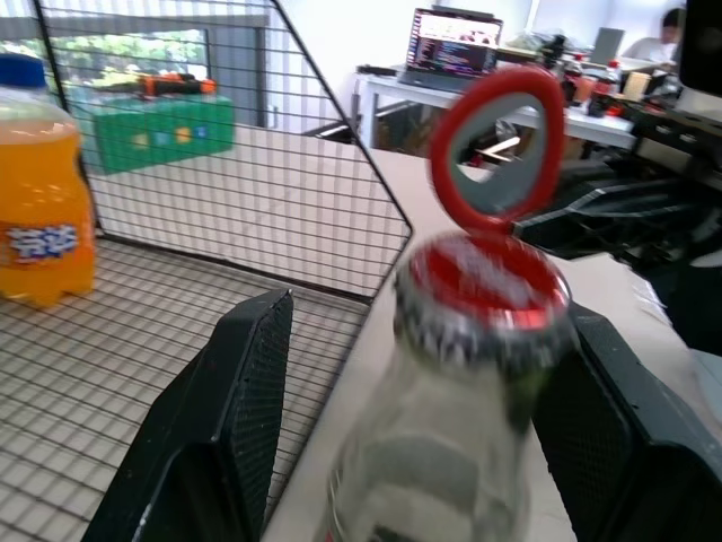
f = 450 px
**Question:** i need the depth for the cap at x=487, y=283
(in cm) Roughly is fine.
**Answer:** Roughly 7 centimetres

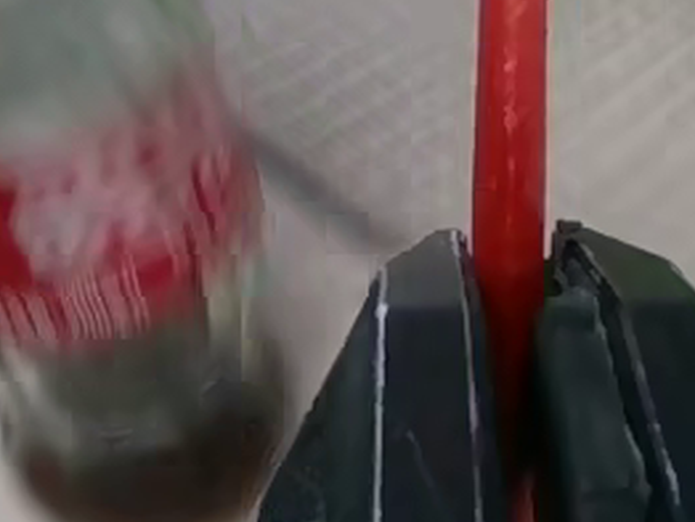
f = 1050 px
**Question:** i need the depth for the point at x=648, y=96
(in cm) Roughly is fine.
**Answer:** Roughly 30 centimetres

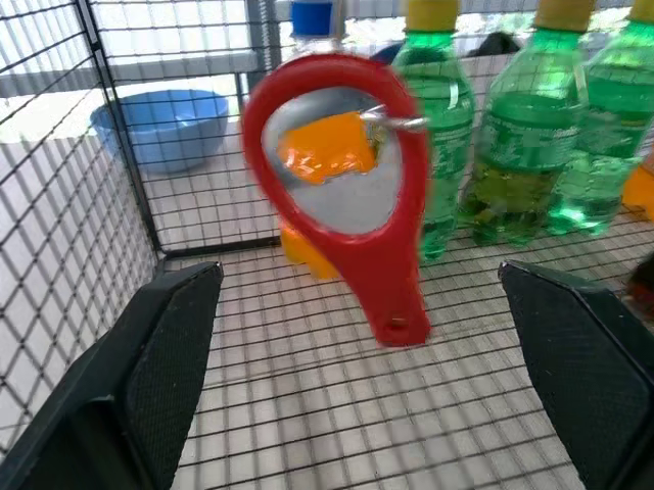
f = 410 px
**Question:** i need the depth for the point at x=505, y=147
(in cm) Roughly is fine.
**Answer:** Roughly 25 centimetres

